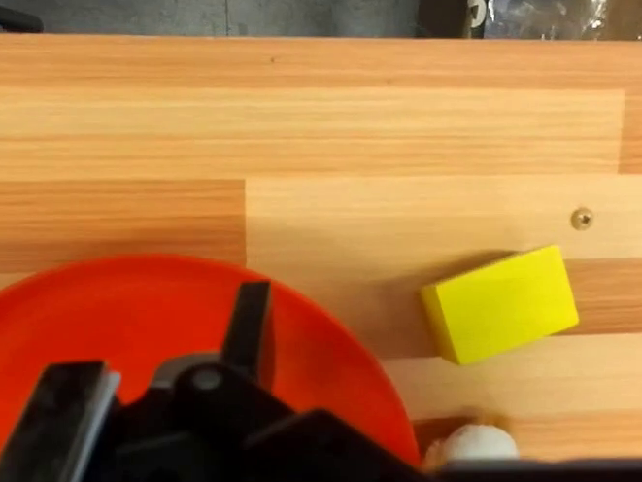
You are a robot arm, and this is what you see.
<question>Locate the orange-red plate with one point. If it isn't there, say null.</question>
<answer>(116,312)</answer>
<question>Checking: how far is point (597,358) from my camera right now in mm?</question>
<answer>271 millimetres</answer>
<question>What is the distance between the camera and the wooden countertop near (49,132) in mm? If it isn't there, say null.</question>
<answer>237 millimetres</answer>
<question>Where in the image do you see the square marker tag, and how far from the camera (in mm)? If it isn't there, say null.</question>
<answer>null</answer>
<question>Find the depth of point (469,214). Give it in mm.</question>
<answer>256 millimetres</answer>
